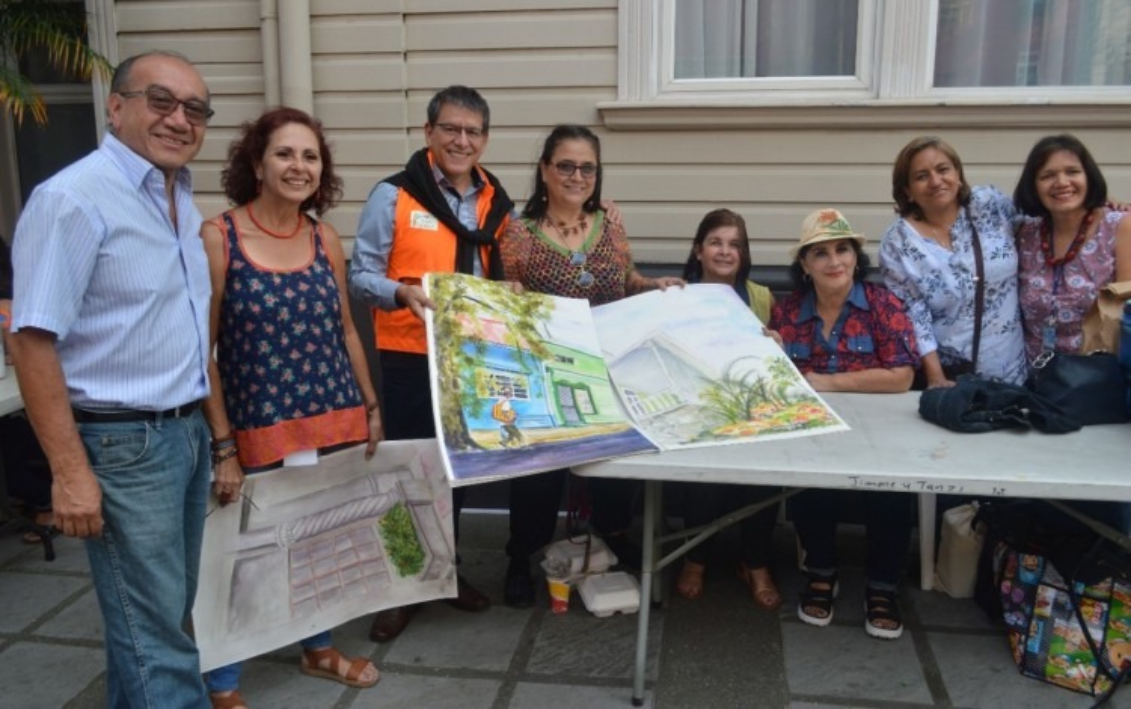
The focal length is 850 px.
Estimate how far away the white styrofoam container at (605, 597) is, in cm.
333.2
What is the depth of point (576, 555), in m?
3.44
